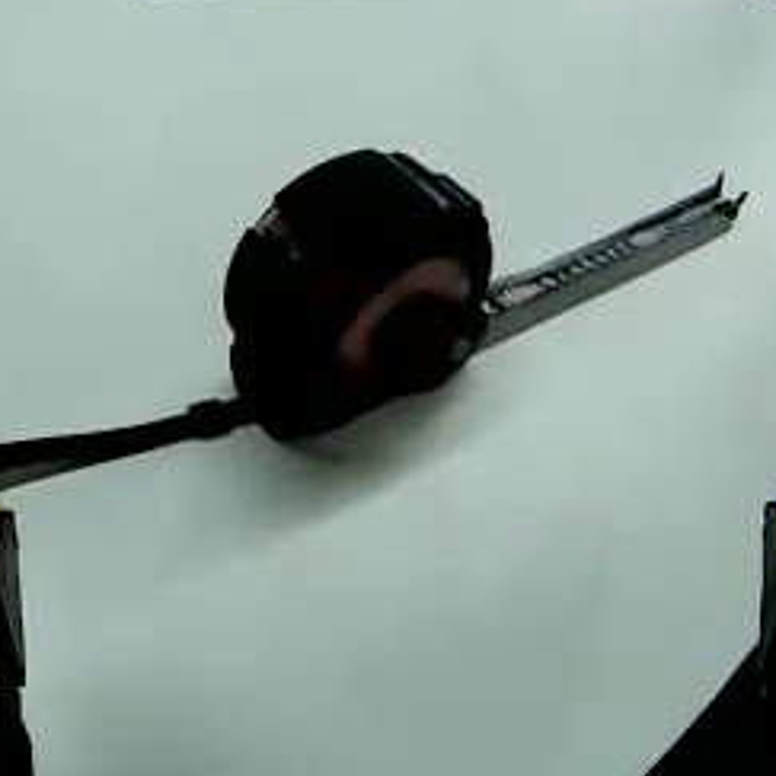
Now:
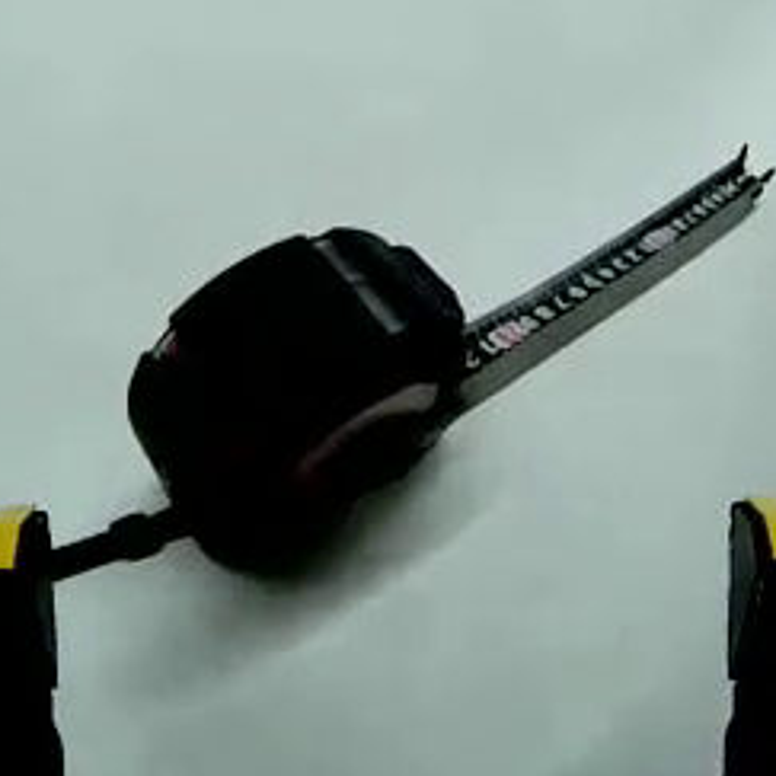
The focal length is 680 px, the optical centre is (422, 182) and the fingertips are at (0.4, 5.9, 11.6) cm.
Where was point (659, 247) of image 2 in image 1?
[646, 245]
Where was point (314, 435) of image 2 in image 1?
[374, 286]
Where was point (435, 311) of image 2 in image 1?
[471, 209]
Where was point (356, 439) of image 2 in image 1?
[405, 306]
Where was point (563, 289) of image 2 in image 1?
[565, 267]
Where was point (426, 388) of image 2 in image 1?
[461, 275]
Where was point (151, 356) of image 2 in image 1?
[254, 232]
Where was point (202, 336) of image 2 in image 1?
[298, 212]
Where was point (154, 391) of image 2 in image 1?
[255, 261]
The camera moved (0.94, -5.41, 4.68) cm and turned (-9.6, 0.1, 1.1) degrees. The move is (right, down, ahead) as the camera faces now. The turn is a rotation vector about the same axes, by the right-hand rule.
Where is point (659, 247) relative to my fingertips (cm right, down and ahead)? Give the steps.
Same point in image 1: (646, 245)
Lens distortion: small
Corrected for the turn = (646, 245) rotated by (9.6, -0.1, -1.1) degrees = (645, 126)
Disparity in y = 126 − 247 = -121 px
Pixels from centre = 126 − 182 = -56 px
Depth = (focal length × move down − pixels from centre × move ahead) ÷ disparity = (680 × (-5.41) − (-56) × 4.68) ÷ (-121) = (-3678.8 − (-262.08)) ÷ (-121) = -3416.72 ÷ (-121) = 28.2 cm
Right of the camera ≈ 10.3 cm
Down from the camera ≈ 2.8 cm
From the fingertips = (right, down, depth) − fingertips = (10.3, 2.8, 28.2) − (0.4, 5.9, 11.6) = (9.9, -3.1, 16.6) cm
Is that point where the fingertips would close? no
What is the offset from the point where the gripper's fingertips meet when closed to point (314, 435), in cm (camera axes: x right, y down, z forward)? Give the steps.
Same point in image 1: (374, 286)
Lens distortion: significant, but it mostly cancels in the depth
Corrected for the turn = (374, 286) rotated by (9.6, -0.1, -1.1) degrees = (374, 172)
Disparity in y = 172 − 435 = -263 px
Pixels from centre = 172 − 182 = -10 px
Depth = (focal length × move down − pixels from centre × move ahead) ÷ disparity = (680 × (-5.41) − (-10) × 4.68) ÷ (-263) = (-3678.8 − (-46.8)) ÷ (-263) = -3632 ÷ (-263) = 13.8 cm
Right of the camera ≈ -2.3 cm
Down from the camera ≈ 5.4 cm
From the fingertips = (right, down, depth) − fingertips = (-2.3, 5.4, 13.8) − (0.4, 5.9, 11.6) = (-2.7, -0.5, 2.2) cm
Is that point where the fingertips would close? no
